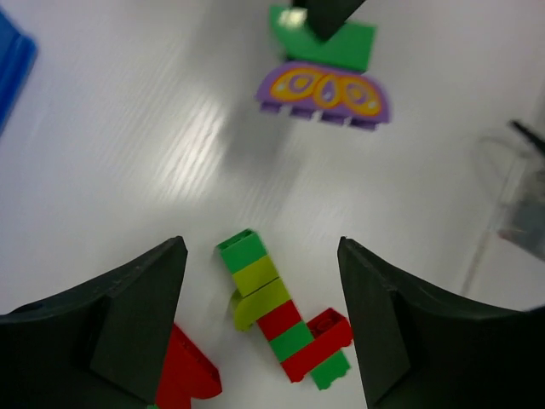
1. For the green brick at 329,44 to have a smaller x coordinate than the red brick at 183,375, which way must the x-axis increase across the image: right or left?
left
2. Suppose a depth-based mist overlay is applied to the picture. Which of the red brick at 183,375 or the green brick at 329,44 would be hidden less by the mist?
the green brick
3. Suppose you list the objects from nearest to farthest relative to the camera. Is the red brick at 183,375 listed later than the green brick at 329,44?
yes
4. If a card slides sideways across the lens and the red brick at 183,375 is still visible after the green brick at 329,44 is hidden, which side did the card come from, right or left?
right
